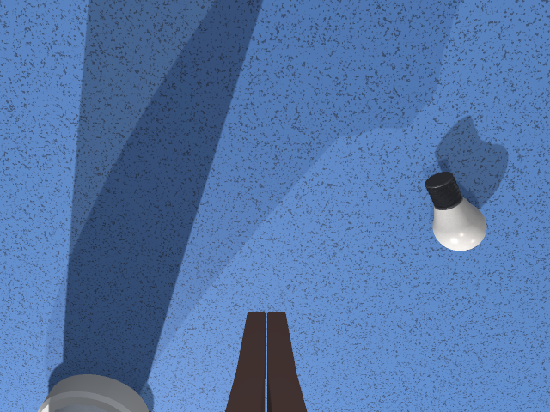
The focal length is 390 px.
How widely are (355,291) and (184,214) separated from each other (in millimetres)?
134

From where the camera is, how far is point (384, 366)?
0.313 meters

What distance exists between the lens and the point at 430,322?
29.3 centimetres

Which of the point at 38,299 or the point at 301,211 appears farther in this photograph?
the point at 38,299

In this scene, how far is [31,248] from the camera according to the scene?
27.8 cm

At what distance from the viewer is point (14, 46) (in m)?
0.222

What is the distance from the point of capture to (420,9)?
20.7cm

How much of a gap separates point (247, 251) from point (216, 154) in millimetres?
73

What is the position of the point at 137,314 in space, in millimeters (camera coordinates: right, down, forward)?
(-106, 84, 299)

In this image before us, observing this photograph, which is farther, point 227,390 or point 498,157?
point 227,390

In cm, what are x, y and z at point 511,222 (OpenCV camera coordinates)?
(15.6, 1.1, 25.7)

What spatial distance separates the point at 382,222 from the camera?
0.852 feet

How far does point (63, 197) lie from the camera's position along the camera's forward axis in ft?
0.854

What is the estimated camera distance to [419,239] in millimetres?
264

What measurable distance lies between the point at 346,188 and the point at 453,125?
0.073 metres

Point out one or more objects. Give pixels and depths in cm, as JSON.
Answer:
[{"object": "bulb", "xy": [454, 215], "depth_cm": 22.8}]

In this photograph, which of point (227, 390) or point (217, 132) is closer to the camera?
point (217, 132)

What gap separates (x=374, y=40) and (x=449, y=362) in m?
0.250
